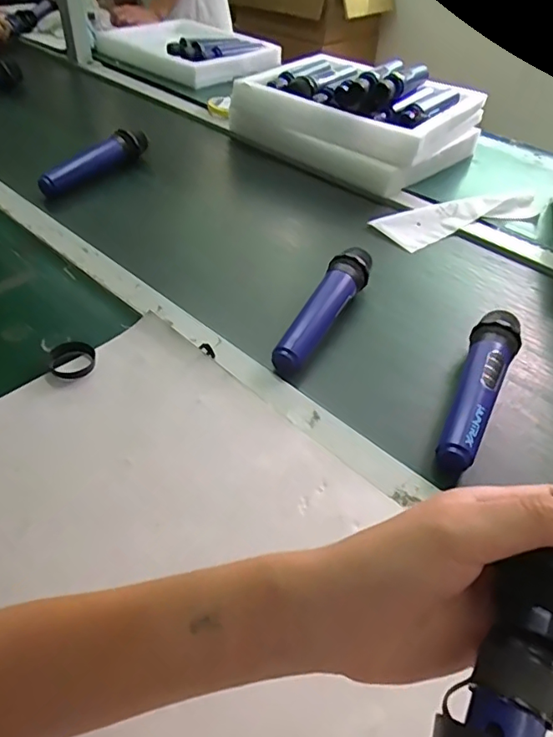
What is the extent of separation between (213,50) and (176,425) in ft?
3.463

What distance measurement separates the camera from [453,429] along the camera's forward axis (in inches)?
17.89

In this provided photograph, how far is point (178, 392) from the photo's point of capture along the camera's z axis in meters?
0.490

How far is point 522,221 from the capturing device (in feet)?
2.668

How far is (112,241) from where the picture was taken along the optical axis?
0.914 meters

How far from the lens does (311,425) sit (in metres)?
0.473

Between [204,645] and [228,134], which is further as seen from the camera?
[228,134]

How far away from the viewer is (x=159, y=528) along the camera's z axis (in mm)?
397

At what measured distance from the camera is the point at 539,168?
0.967 metres

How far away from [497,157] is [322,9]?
1.724 metres

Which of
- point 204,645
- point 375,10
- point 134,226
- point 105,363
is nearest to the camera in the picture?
point 204,645

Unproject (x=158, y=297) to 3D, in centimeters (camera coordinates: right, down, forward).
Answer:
(-13.3, -7.9, 59.3)

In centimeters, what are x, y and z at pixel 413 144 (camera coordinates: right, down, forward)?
(20.2, -32.9, 77.4)

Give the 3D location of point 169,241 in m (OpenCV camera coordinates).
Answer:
(-0.209, -0.247, 1.029)

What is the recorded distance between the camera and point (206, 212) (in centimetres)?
106.1

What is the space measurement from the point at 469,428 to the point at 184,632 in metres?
0.307

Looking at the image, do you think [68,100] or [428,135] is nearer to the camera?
[428,135]

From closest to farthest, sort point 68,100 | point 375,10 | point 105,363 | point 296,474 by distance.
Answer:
point 296,474, point 105,363, point 68,100, point 375,10

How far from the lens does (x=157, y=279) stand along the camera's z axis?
1049mm

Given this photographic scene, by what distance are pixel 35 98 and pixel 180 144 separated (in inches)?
11.17

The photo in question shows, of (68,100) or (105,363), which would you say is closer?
(105,363)

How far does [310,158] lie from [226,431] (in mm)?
622

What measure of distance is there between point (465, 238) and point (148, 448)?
55.0 centimetres
